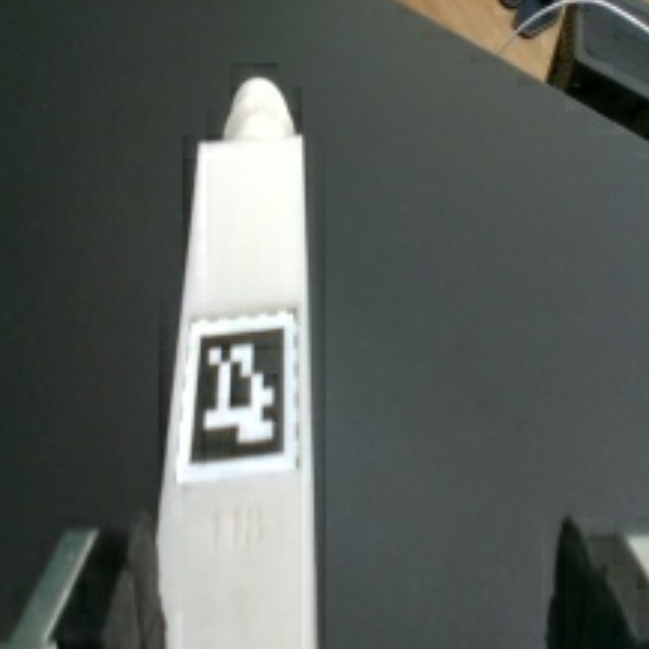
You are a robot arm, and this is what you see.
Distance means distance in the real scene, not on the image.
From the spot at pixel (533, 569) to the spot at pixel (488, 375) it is 4 cm.
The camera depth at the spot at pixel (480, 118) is 21 cm.
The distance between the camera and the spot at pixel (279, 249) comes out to 12 cm.
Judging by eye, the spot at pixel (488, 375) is 15 cm from the camera.
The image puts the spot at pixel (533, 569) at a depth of 13 cm.
